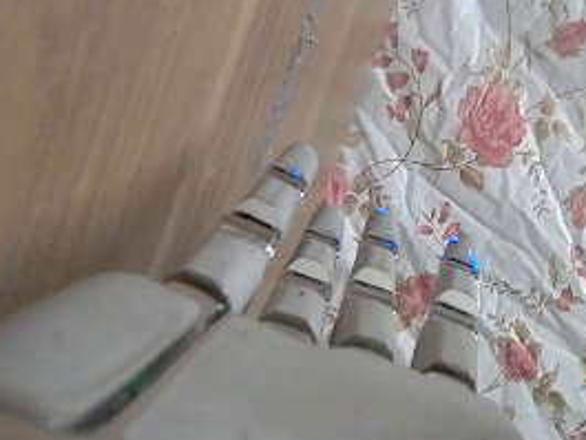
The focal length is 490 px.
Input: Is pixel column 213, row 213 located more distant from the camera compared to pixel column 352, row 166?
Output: No
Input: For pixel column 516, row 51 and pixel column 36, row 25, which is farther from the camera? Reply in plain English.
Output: Pixel column 516, row 51 is more distant.
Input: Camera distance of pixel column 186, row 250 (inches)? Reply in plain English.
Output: 9.5 inches, roughly.
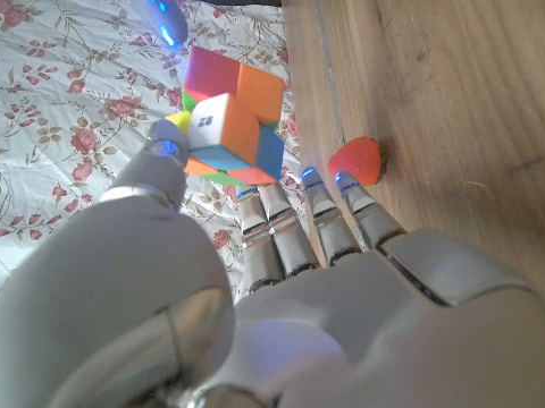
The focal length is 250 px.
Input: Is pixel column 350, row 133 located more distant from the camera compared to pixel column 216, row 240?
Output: No
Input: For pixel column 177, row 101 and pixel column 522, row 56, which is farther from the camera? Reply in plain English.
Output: Pixel column 177, row 101 is more distant.
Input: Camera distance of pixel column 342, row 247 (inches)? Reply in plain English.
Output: 4.1 inches, roughly.
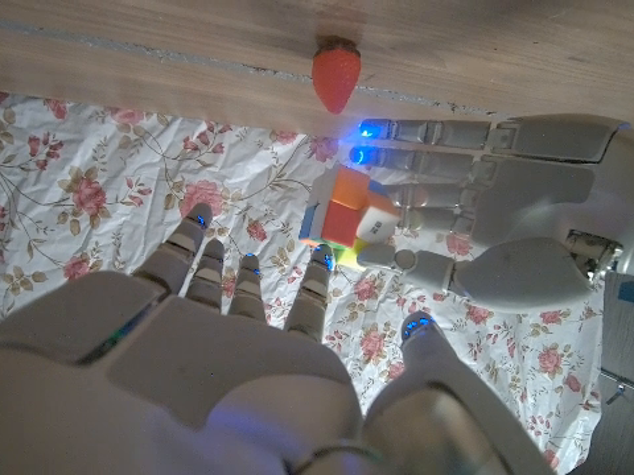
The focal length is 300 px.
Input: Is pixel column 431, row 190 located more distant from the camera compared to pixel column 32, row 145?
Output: No
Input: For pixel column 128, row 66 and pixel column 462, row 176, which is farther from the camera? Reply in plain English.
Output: Pixel column 128, row 66 is more distant.
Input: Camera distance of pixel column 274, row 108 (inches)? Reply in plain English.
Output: 17.2 inches, roughly.
